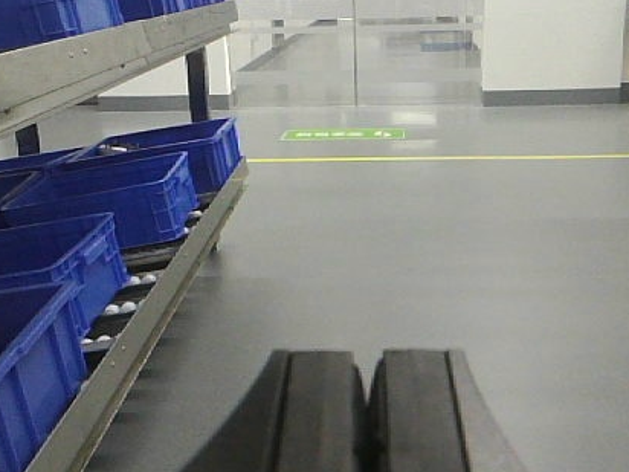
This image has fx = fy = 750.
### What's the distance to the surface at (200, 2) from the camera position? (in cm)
213.4 centimeters

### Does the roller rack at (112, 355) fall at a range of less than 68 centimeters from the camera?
no

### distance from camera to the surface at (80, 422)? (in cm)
119.3 centimeters

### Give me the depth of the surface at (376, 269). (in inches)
100.2 inches

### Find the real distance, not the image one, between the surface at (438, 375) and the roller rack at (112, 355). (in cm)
130.7 centimeters

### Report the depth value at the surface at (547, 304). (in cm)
223.3 centimeters

